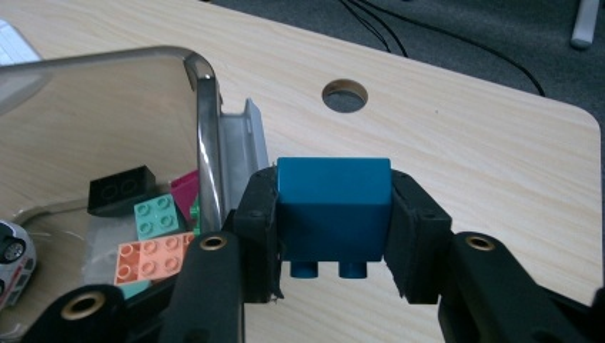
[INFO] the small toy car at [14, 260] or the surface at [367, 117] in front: the small toy car at [14, 260]
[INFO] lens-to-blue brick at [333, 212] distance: 8.6 centimetres
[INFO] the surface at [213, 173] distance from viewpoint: 14.4 centimetres
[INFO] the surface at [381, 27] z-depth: 135.9 centimetres
